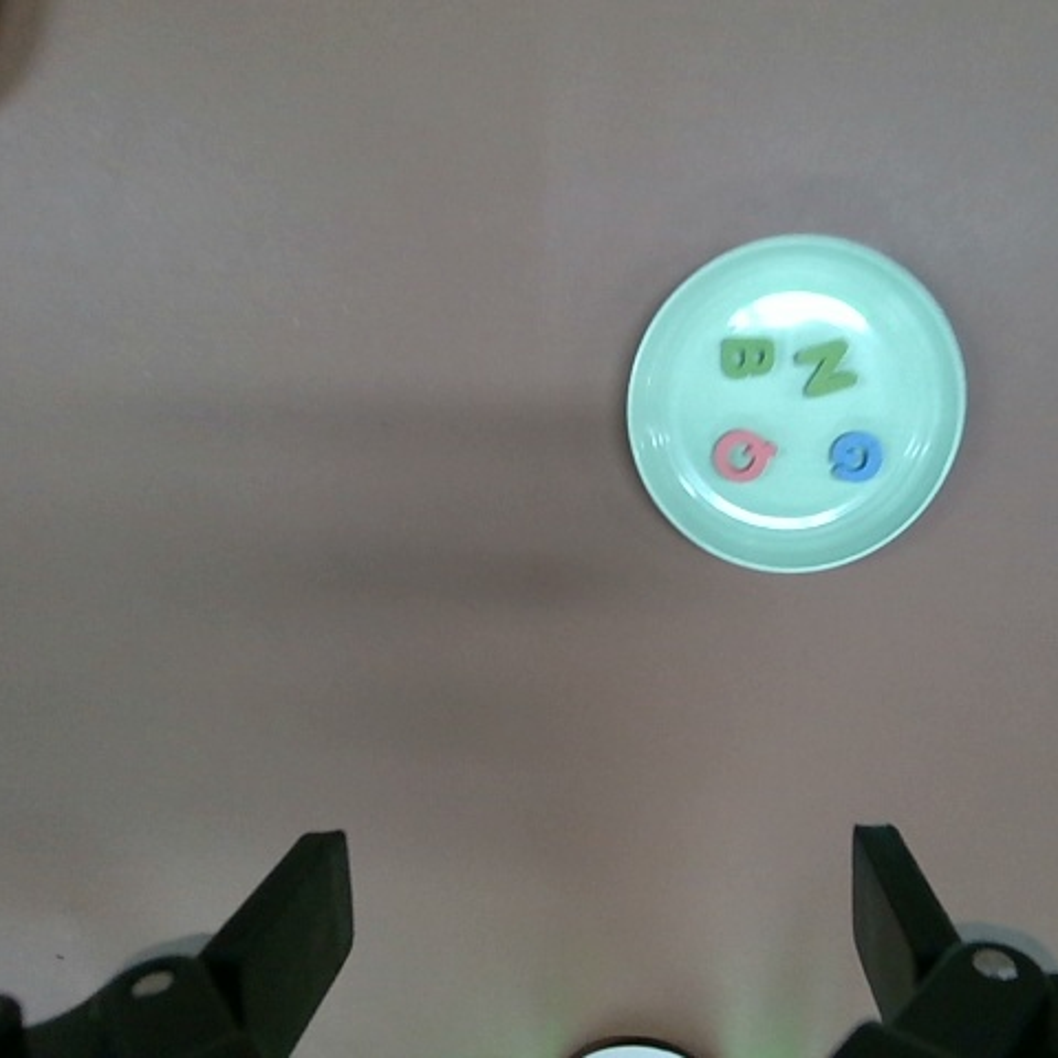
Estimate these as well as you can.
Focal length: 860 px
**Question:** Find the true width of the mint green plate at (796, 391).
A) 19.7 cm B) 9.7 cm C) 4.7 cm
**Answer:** A

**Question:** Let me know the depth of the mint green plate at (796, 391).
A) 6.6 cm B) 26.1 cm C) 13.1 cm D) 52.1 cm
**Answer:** D

